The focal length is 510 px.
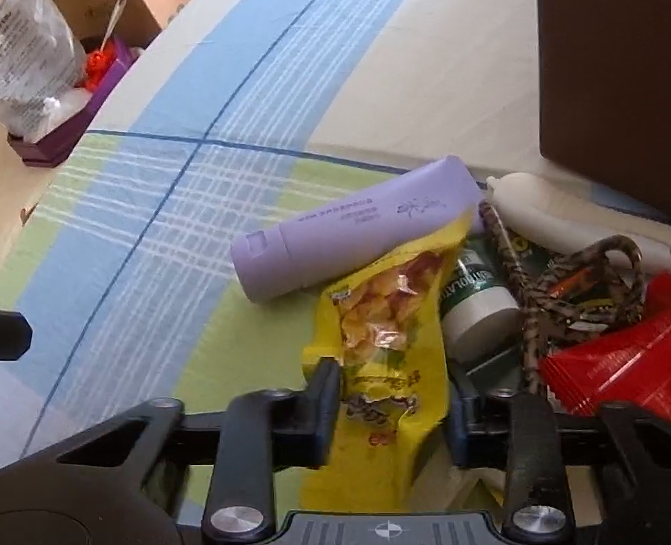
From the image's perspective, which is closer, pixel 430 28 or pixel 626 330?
pixel 626 330

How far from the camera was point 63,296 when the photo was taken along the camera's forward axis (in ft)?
0.892

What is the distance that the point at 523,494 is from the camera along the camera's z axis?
0.062m

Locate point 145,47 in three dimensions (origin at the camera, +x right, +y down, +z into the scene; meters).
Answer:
(-0.434, -0.488, 1.015)

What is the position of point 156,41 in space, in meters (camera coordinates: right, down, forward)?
(-0.157, -0.194, 0.392)

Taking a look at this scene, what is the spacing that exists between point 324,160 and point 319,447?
19.2cm

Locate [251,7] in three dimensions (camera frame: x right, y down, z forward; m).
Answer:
(-0.071, -0.209, 0.370)

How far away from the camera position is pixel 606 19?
133 mm

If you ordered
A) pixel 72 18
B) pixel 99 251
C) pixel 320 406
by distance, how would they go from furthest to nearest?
pixel 72 18 > pixel 99 251 > pixel 320 406

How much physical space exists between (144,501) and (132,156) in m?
0.297

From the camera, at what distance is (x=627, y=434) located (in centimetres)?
7.2

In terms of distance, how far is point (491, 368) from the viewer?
0.180 metres

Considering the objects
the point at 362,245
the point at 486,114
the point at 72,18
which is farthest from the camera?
the point at 72,18

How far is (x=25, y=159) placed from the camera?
35.51 inches

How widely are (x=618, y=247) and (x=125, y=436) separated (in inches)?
6.12

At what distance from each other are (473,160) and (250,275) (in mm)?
115

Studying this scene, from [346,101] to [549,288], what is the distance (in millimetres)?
167

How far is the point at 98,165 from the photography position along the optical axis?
1.064ft

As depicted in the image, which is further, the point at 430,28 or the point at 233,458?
the point at 430,28

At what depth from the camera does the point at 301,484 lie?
165mm

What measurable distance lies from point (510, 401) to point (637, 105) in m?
0.127

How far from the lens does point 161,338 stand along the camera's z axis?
23.5 cm

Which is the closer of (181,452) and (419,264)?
(181,452)
